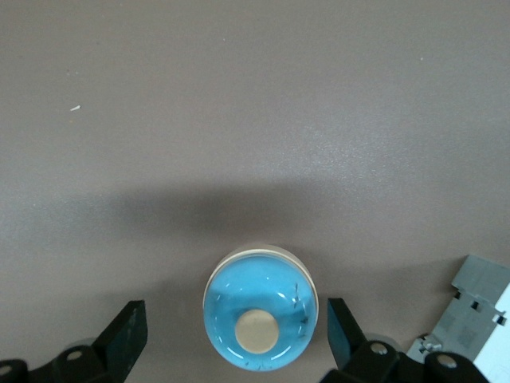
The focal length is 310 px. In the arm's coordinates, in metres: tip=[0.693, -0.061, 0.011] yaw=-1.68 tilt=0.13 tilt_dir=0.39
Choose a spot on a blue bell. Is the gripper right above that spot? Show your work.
Blue bell: pixel (261, 312)
Spot straight below the gripper: (236, 305)
Gap right in the image ≈ 0.014 m
Gap up in the image ≈ 0.006 m, after correcting for the viewing angle (in raw pixels, the point is below the landing spot)
Image right, in the arm's axes = (cos(yaw), sin(yaw)) = (cos(-1.68), sin(-1.68)) = (-0.109, -0.994)
Image up, in the arm's axes = (-sin(yaw), cos(yaw)) = (0.994, -0.109)
Move = gap right × image right + gap up × image up = 0.014 × (-0.109, -0.994) + 0.006 × (0.994, -0.109) = (0.004, -0.015) m
New position = tip + move = (0.693, -0.061) + (0.004, -0.015) = (0.697, -0.076) m
Distance to move = √(0.004² + (-0.015)²) = 0.016 m
Lined up (within 0.02 m)? 0.016 < 0.02, so yes
